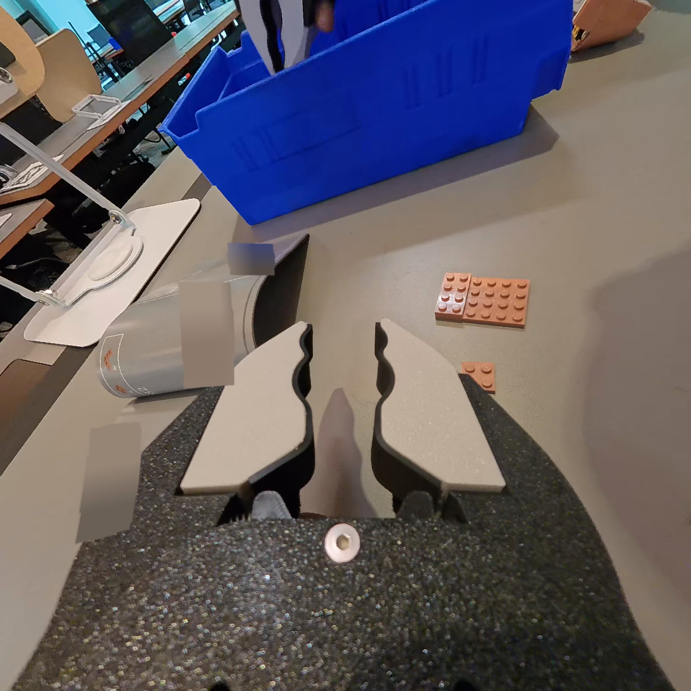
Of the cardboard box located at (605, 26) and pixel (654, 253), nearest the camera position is pixel (654, 253).
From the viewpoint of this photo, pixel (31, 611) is 16.8 centimetres away.
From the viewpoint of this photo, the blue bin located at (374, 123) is 22.6 centimetres away.
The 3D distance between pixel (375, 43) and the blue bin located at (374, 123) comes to 4.6 centimetres.
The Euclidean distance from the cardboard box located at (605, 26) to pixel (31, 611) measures 59.7 centimetres.
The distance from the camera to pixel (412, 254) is 21.4 centimetres.
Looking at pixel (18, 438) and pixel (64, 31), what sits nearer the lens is pixel (18, 438).
